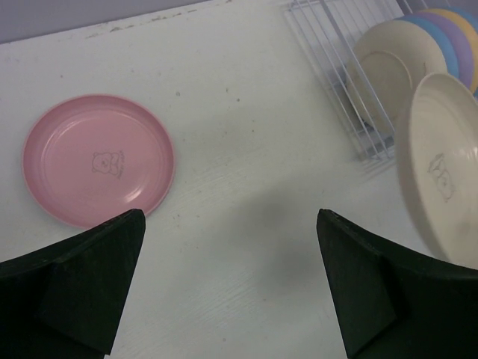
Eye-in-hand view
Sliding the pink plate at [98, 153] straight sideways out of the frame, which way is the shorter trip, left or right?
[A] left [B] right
A
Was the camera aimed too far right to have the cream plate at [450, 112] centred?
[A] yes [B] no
B
